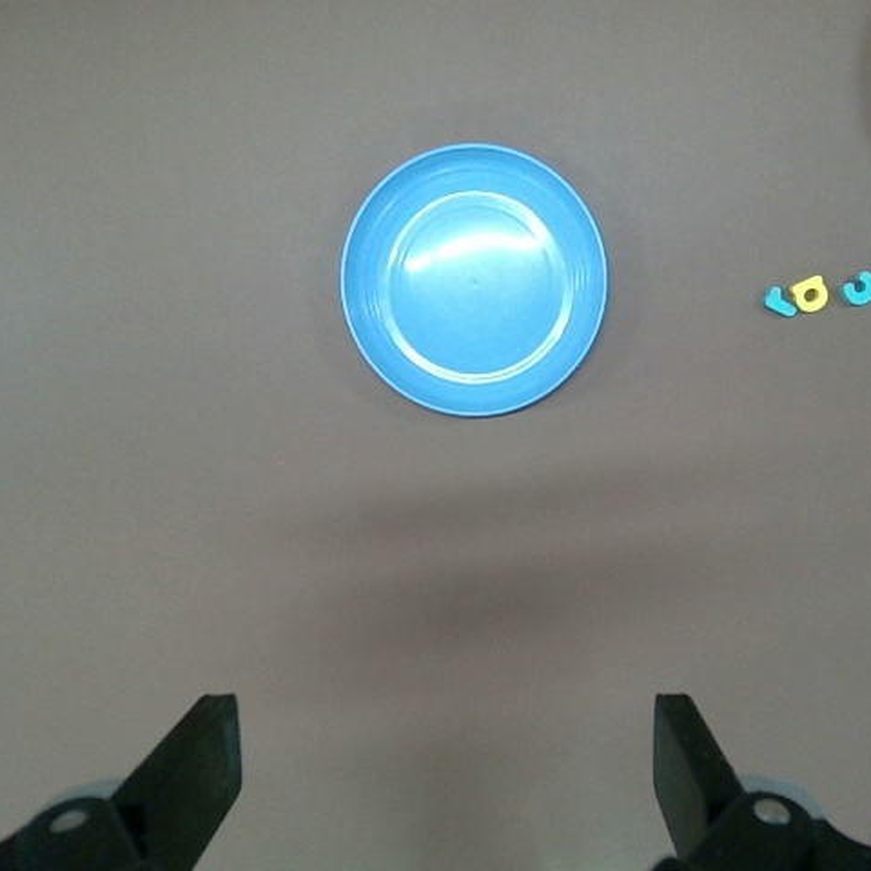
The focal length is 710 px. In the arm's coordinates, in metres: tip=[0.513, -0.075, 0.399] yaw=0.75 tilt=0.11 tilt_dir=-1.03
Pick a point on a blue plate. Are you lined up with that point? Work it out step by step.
Blue plate: pixel (474, 254)
Spot straight below the gripper: (492, 422)
Offset right in the image ≈ -0.012 m
Offset up in the image ≈ 0.130 m
Image right, in the arm's axes = (cos(yaw), sin(yaw)) = (cos(0.75), sin(0.75)) = (0.732, 0.682)
Image up, in the arm's axes = (-sin(yaw), cos(yaw)) = (-0.682, 0.732)
Move = offset right × image right + offset up × image up = -0.012 × (0.732, 0.682) + 0.130 × (-0.682, 0.732) = (-0.097, 0.087) m
Goal = tip + move = (0.513, -0.075) + (-0.097, 0.087) = (0.416, 0.012) m
Length of the move = √((-0.097)² + 0.087²) = 0.130 m
Lined up (within 0.02 m)? 0.130 ≥ 0.02, so no
